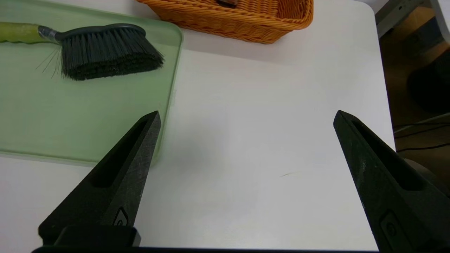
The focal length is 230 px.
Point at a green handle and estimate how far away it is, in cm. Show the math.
Location: (16, 32)
Edge pixels: (23, 42), (24, 23)
Size in the image = √((24 − 23)² + (42 − 23)²) = 19 px
Physical size ≈ 2.8 cm
Depth = focal length × physical size ÷ size in the image = 230 × 2.8 ÷ 19 = 33.9 cm
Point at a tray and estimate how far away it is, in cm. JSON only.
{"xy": [68, 117], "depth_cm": 34.4}
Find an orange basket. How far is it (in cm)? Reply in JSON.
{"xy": [261, 19], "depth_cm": 34.8}
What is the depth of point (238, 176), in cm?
35.1
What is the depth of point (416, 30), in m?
1.401
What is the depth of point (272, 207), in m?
0.342
